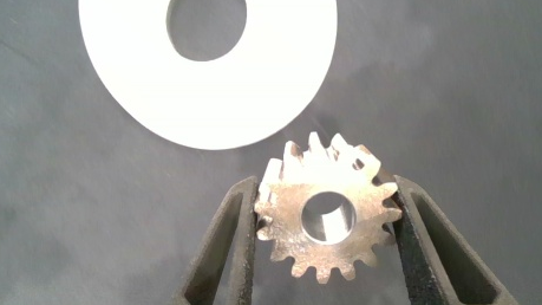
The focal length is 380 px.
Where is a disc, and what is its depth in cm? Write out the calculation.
Location: (206, 65)
Edges: (97, 72), (326, 72)
Size in the image = 326 - 97 = 229 px
Physical size ≈ 13.1 cm
Distance = focal length * physical size / size in the image = 380 * 13.1 / 229 = 21.7 cm
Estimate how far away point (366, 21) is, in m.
0.212
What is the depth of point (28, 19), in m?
0.221
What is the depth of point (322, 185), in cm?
10.5
